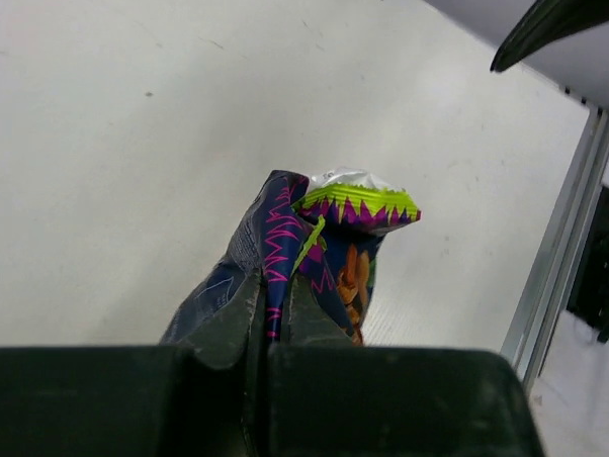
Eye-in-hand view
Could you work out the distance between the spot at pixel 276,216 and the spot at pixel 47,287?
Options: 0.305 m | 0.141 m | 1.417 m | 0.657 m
0.305 m
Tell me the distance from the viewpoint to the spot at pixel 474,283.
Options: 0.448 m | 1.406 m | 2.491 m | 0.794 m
0.448 m
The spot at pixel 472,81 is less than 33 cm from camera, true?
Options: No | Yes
No
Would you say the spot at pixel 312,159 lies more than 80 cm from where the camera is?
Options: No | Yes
No
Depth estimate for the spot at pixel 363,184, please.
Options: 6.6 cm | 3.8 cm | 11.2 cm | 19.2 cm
19.2 cm
